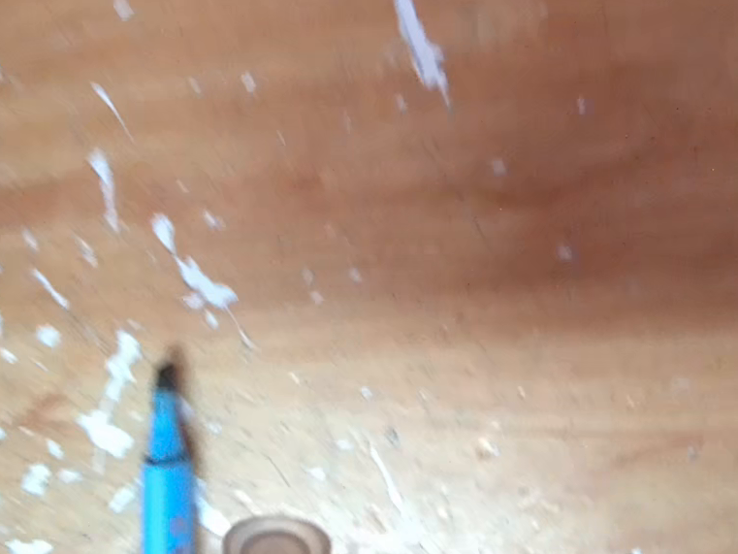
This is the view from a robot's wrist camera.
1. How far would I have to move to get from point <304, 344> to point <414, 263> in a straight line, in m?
0.039
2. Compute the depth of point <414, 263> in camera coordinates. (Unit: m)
0.185
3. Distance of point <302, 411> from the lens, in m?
0.192
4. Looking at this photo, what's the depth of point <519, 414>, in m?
0.186
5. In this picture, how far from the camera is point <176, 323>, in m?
0.194
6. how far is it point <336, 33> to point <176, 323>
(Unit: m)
0.094
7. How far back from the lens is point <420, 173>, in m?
0.183
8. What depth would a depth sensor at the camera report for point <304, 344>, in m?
0.190
